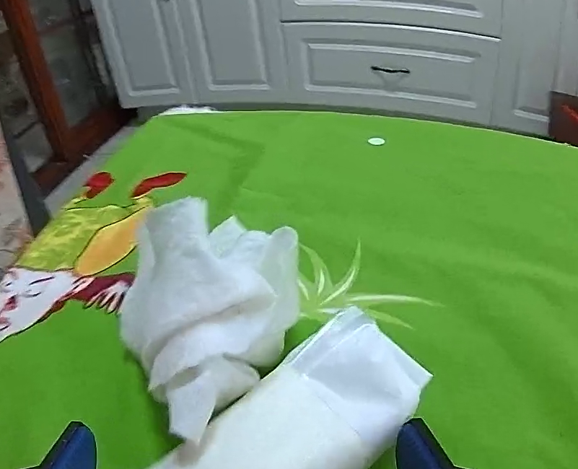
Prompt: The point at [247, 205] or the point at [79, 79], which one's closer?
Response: the point at [247, 205]

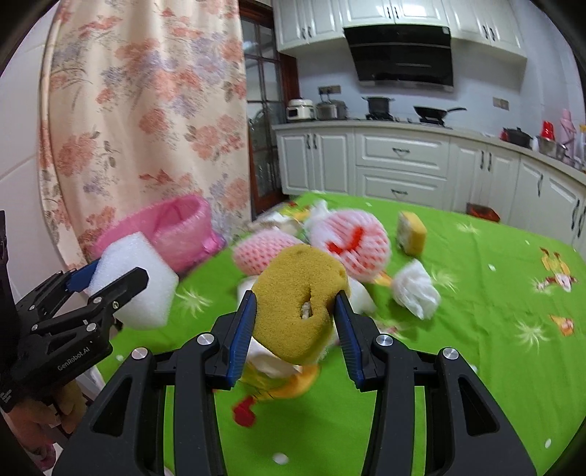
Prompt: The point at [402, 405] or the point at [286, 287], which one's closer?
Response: the point at [402, 405]

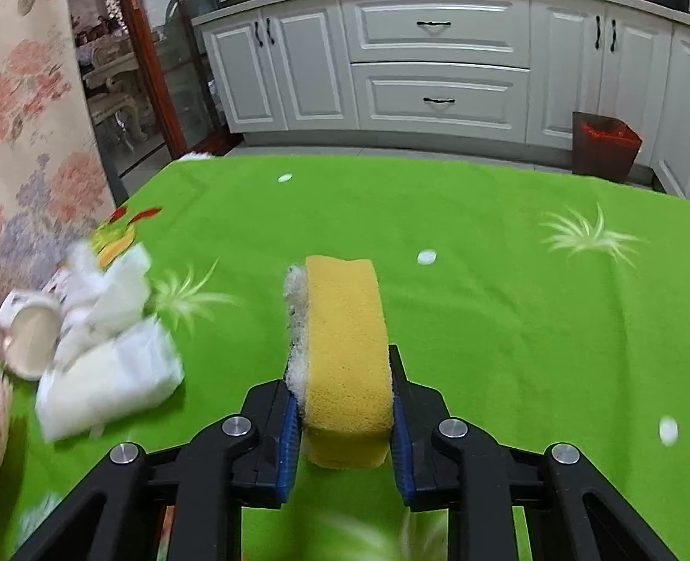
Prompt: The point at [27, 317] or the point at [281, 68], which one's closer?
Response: the point at [27, 317]

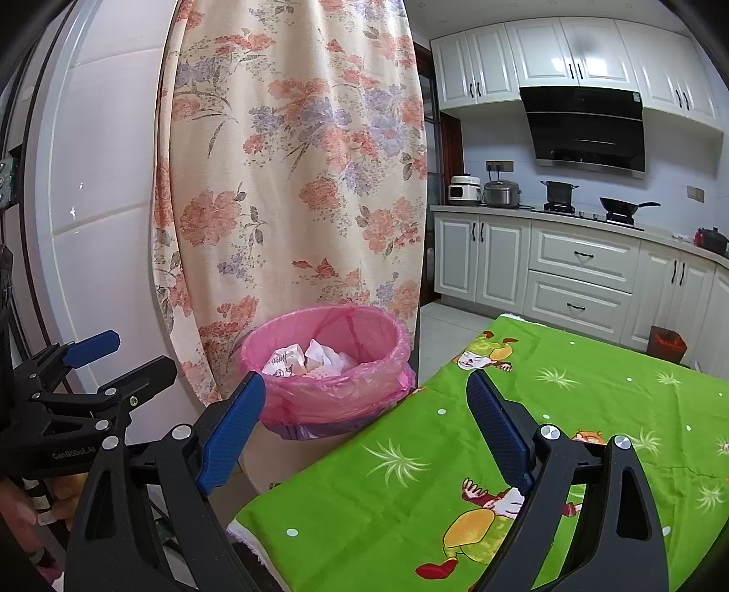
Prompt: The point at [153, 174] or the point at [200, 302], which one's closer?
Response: the point at [153, 174]

